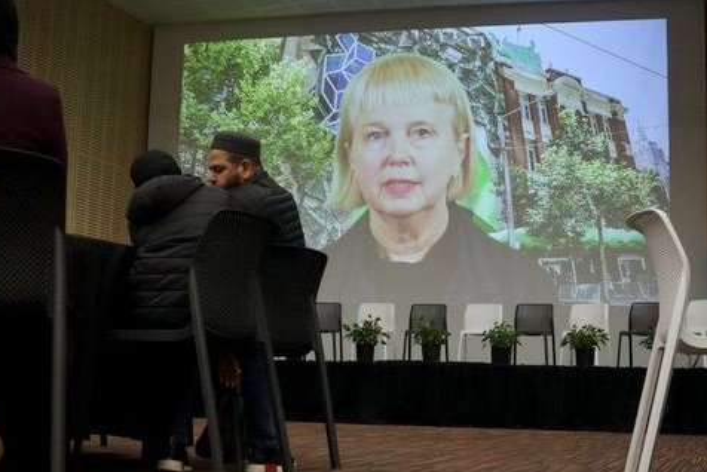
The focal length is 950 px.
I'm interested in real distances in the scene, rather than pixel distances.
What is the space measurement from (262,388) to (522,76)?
6657 mm

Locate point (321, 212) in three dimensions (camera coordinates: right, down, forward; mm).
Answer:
(-315, -230, 9497)

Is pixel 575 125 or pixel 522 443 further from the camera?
pixel 575 125

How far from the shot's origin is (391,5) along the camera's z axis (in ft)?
31.2

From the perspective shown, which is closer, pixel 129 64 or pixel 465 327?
pixel 465 327

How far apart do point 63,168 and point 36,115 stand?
177 mm

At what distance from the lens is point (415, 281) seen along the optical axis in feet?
30.1

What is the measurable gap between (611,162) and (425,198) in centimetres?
179

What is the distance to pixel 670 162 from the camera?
8.67 m

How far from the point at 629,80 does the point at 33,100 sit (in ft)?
24.5

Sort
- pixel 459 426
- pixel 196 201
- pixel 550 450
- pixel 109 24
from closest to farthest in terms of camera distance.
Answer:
pixel 196 201 < pixel 550 450 < pixel 459 426 < pixel 109 24

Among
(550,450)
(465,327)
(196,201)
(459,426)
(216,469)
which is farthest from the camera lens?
(465,327)

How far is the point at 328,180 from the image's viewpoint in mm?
9488

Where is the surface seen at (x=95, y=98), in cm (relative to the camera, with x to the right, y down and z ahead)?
(-260, -139, 977)

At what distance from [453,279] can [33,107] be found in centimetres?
712

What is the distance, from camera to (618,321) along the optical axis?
28.0 feet

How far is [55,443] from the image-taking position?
6.20 feet

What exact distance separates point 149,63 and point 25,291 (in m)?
8.93

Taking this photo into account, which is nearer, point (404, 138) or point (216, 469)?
point (216, 469)

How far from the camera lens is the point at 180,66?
34.3 ft

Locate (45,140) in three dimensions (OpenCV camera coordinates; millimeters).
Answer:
(-705, -220, 2229)

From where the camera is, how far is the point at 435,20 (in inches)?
372

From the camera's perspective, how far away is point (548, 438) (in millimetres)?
5265
